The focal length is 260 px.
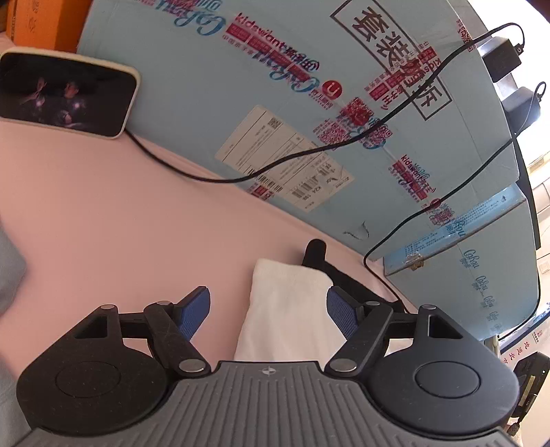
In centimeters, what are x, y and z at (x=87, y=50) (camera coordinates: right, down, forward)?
(-15.6, -15.5, 13.9)

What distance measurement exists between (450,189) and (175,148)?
12.47 inches

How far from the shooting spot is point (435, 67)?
5.80 inches

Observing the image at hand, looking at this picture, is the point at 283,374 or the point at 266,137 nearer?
the point at 283,374

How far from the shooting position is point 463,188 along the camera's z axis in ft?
0.806

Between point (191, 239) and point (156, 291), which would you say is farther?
point (191, 239)

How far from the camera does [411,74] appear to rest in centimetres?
15.9

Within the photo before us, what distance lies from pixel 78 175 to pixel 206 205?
0.125m

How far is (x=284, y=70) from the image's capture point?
17.3 centimetres

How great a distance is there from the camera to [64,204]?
153 millimetres

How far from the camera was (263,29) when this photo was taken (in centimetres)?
14.5

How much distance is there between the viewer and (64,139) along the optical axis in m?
0.169

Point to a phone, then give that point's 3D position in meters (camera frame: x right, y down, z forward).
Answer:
[65, 100], at (-0.176, -0.112, 0.150)

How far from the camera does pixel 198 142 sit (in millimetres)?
233

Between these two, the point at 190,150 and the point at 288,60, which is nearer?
the point at 288,60

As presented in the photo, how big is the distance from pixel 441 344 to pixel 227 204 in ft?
0.748

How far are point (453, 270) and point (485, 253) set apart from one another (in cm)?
6.7

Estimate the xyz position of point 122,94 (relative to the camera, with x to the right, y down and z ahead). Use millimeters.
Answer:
(-124, -115, 172)
